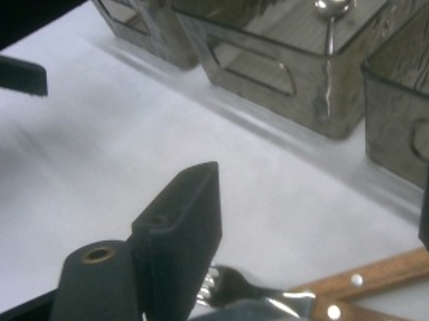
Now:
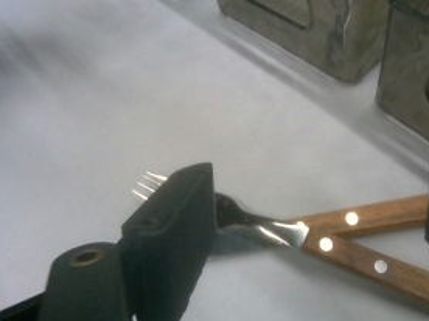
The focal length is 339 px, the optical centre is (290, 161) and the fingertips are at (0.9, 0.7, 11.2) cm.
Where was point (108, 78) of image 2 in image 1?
[112, 160]
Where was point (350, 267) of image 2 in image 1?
out of view
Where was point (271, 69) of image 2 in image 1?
[263, 133]
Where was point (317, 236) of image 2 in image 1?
[325, 304]
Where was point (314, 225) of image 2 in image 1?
[320, 292]
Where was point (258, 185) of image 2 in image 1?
[263, 254]
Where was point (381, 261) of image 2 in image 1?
out of view
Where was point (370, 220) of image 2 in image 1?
[375, 280]
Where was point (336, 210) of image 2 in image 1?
[340, 272]
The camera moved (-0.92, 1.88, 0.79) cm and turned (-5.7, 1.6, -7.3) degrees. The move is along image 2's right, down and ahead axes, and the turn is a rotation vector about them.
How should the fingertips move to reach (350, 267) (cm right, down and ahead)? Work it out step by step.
In image 1: out of view, so can't triangulate
Depth by eye ≈ 15.5 cm
Right of the camera = (x - centre x) × depth / focal length = (350 - 290) × 15.5 / 339 = 2.7 cm
Down from the camera = (y - centre y) × depth / focal length = (267 - 161) × 15.5 / 339 = 4.8 cm
From the fingertips = (right, down, depth) - fingertips = (2.7, 4.8, 15.5) - (0.9, 0.7, 11.2) = (1.8, 4.1, 4.3) cm
Between the fingers? no
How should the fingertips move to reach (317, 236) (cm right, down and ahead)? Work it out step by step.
In image 1: (325, 304)
Lens distortion: small
Without the rotation = (325, 304) rotated by (5.7, -1.6, 7.3) degrees = (299, 268)
Parallax in y = 268 - 236 = 32 px
Pixels from centre = 268 - 161 = 107 px
Depth = (focal length × move down - pixels from centre × move ahead) / parallax = (339 × 1.88 - 107 × 0.79) / 32 = (637.32 - 84.53) / 32 = 552.79 / 32 = 17.3 cm
Right of the camera = (x - centre x) × depth / focal length = (317 - 290) × 17.3 / 339 = 1.4 cm
Down from the camera = (y - centre y) × depth / focal length = (236 - 161) × 17.3 / 339 = 3.8 cm
From the fingertips = (right, down, depth) - fingertips = (1.4, 3.8, 17.3) - (0.9, 0.7, 11.2) = (0.5, 3.1, 6.1) cm
Between the fingers? no
